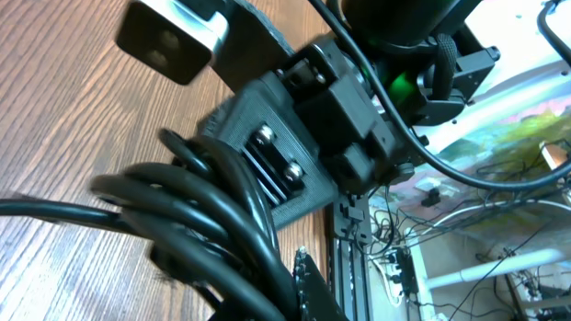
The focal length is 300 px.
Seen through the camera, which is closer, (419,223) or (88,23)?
(88,23)

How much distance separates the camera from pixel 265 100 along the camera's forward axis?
0.131 metres

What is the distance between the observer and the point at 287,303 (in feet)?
0.228

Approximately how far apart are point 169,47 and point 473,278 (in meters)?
1.678

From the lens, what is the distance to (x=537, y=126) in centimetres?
111.7

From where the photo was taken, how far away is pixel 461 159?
4.379 ft

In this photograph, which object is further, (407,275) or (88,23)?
(407,275)

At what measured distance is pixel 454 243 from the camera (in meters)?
1.841

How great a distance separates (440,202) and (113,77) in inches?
61.38

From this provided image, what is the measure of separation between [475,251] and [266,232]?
2.284 metres

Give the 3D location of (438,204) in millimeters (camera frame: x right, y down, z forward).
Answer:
(786, 227, 1524)

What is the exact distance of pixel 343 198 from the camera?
45.5cm

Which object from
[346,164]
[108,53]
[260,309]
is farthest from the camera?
[108,53]

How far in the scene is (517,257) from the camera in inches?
47.96

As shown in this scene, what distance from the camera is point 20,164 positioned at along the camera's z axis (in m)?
0.307

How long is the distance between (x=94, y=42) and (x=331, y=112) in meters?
0.433

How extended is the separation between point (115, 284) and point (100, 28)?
36.2cm

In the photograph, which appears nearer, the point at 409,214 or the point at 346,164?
the point at 346,164

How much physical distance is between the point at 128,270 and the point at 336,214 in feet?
0.886

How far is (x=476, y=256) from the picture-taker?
6.208 feet

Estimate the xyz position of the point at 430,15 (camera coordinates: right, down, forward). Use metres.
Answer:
(0.076, -0.076, 0.154)

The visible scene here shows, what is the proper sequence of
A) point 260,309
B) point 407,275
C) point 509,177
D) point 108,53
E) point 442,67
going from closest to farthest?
point 260,309 → point 442,67 → point 108,53 → point 509,177 → point 407,275

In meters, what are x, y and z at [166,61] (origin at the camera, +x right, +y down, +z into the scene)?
(-0.059, -0.049, 0.148)
